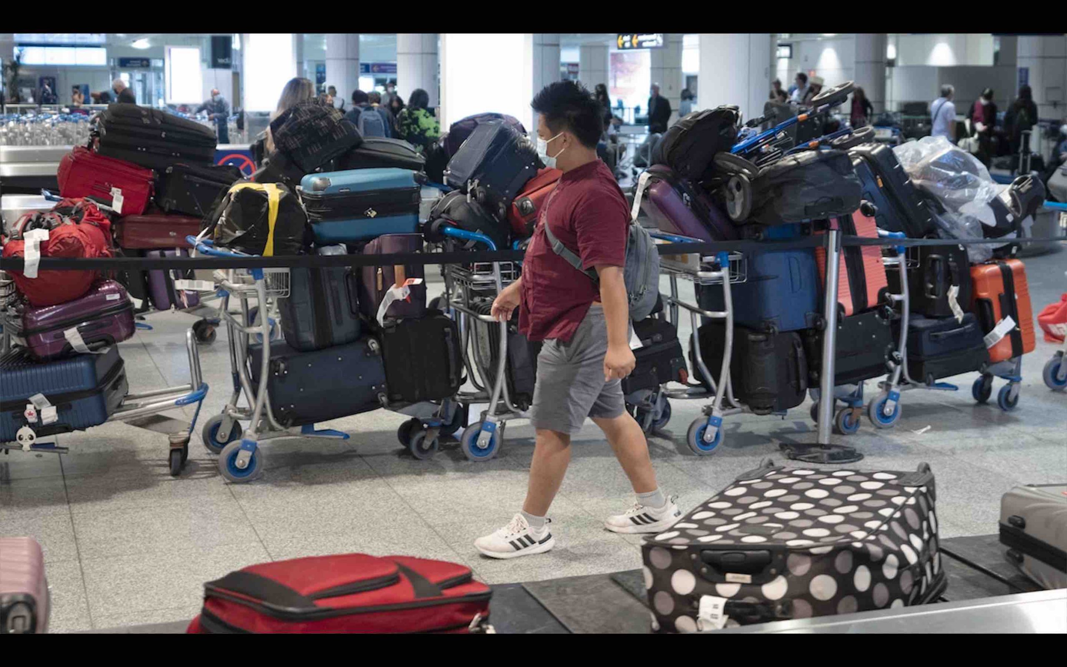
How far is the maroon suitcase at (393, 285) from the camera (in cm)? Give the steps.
Endpoints: (382, 235), (382, 325)
Real span ≈ 40.2 cm
Span in pixels = 325 - 235 = 90 px
Focal length ≈ 1210 px
Depth = focal length × real span / span in pixels = 1210 × 40.2 / 90 = 540.5 cm
